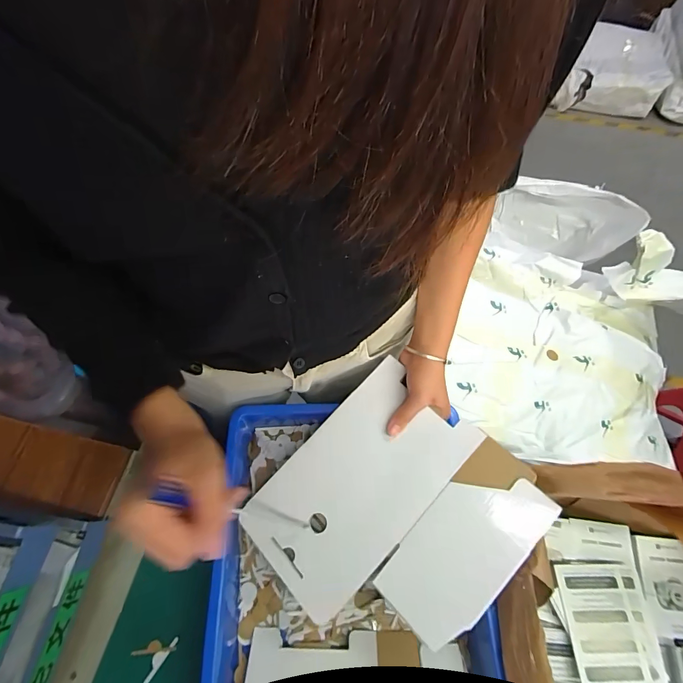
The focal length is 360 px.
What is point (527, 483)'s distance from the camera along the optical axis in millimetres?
359

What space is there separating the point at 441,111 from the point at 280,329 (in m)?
0.182

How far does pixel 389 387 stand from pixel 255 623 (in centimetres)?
31.1

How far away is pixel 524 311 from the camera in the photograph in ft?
2.128

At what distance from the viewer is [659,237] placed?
0.576 metres

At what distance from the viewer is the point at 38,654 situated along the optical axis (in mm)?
368

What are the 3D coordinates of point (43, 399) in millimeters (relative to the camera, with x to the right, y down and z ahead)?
(-716, 139, 875)

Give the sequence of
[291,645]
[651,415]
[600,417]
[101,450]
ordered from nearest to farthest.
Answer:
1. [291,645]
2. [101,450]
3. [600,417]
4. [651,415]

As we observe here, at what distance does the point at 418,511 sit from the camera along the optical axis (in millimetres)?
375

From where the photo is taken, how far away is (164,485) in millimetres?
239

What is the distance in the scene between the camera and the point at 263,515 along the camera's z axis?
15.53 inches

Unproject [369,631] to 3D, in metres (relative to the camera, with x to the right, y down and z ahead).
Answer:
(0.032, 0.328, 0.413)

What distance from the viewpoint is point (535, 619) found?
1.103ft

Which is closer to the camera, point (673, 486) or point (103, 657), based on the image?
point (673, 486)

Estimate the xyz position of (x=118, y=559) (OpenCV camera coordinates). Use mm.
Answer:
(-275, 269, 449)

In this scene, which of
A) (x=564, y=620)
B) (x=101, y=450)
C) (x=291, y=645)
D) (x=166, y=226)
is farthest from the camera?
(x=101, y=450)

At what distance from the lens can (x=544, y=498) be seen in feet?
1.159

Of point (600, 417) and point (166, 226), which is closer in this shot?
point (166, 226)

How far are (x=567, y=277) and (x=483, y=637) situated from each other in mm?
561

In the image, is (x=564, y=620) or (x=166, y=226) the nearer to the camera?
(x=166, y=226)

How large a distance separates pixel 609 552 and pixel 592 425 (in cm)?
21.7

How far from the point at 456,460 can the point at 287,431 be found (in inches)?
9.10

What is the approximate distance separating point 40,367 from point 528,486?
1038 mm
